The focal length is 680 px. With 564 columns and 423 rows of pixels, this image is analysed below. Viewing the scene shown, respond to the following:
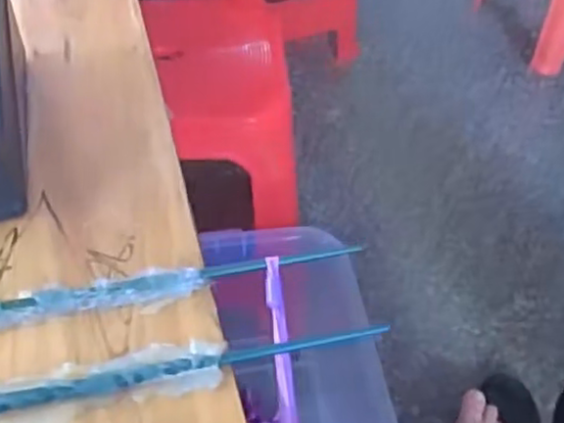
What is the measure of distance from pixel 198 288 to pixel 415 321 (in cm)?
86.4

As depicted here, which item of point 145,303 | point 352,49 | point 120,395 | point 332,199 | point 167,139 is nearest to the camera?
point 120,395

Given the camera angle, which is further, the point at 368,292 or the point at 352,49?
the point at 352,49

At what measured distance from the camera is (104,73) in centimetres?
45.7

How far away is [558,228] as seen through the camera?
51.25 inches

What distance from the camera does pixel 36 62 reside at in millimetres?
460

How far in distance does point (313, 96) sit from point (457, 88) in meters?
0.327

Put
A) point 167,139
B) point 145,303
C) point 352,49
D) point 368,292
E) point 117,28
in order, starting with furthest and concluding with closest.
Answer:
point 352,49 → point 368,292 → point 117,28 → point 167,139 → point 145,303

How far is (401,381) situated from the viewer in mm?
1113

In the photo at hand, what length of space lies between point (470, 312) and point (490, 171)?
0.331 m

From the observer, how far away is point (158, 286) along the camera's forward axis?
352 mm

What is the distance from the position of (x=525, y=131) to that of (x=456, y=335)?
0.529 metres

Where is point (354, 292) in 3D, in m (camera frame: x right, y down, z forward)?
(0.093, 0.103, 0.898)

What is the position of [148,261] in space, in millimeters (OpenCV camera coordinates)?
(-72, 27, 367)

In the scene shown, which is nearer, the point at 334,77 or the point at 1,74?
the point at 1,74

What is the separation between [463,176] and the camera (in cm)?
137.5

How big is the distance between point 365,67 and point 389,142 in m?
0.253

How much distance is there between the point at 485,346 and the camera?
1158 millimetres

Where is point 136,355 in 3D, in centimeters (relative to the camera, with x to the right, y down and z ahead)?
(-7.0, 6.9, 33.1)

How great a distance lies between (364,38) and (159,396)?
1445mm

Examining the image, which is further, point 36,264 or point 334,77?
point 334,77

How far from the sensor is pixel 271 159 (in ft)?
2.909

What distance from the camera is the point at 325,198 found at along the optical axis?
132.4 centimetres
